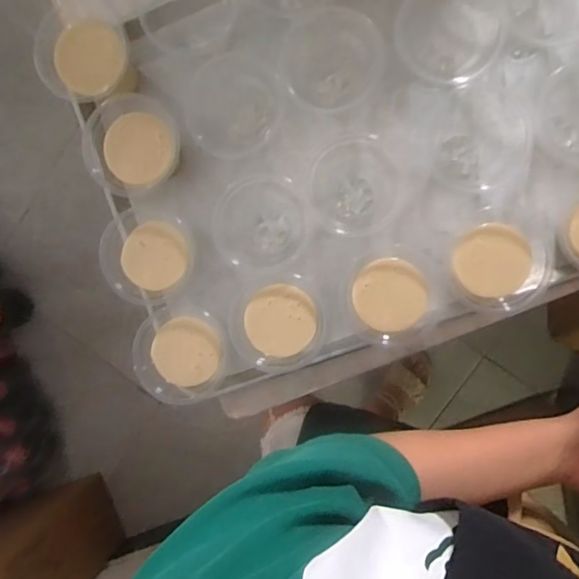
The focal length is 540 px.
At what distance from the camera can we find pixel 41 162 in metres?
1.488

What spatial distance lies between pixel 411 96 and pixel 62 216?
1.102 meters

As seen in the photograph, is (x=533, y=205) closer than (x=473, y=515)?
No

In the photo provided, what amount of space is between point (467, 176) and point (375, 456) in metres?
0.299

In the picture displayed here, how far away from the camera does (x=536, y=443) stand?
1.477 ft

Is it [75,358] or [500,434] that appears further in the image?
[75,358]

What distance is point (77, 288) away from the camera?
1.447 meters

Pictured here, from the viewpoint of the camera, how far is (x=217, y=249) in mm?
580

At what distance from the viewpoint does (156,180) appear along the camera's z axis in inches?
21.68

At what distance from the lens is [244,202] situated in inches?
22.88

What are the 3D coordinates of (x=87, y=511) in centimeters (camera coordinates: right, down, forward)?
(-48.2, 53.1, 129.0)

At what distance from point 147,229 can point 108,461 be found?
3.674ft

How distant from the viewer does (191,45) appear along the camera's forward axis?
0.521 metres

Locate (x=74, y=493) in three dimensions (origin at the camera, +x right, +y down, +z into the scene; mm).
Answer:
(-524, 497, 1321)

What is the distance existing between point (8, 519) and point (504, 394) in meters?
1.211

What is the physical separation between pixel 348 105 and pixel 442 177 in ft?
0.407

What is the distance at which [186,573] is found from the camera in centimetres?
26.6

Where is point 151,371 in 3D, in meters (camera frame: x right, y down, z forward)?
(-0.136, 0.081, 0.535)

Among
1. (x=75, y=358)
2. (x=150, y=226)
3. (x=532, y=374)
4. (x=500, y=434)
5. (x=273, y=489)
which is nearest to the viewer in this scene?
(x=273, y=489)

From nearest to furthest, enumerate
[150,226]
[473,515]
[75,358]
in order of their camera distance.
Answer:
1. [473,515]
2. [150,226]
3. [75,358]

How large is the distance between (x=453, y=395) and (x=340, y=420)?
63.6cm

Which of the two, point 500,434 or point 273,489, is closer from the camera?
point 273,489

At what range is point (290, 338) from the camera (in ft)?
1.702
